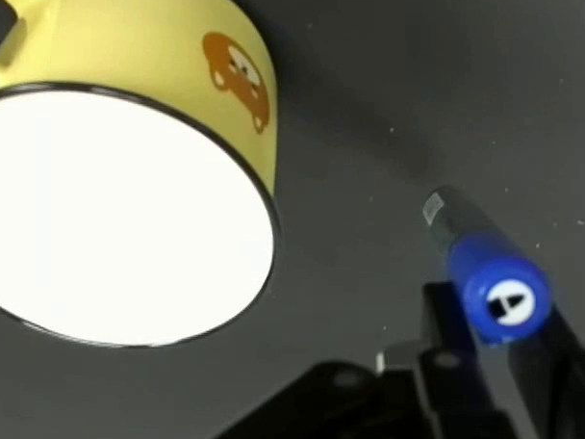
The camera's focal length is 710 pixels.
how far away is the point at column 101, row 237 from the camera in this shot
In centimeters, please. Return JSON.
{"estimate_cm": 19.4}
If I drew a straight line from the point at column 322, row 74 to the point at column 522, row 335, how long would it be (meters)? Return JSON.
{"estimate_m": 0.144}
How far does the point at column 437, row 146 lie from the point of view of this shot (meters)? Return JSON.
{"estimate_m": 0.279}
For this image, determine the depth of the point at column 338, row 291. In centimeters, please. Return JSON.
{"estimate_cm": 33.9}
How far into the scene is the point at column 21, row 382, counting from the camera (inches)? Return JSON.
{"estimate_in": 15.6}
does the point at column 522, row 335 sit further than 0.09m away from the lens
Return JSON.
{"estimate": true}
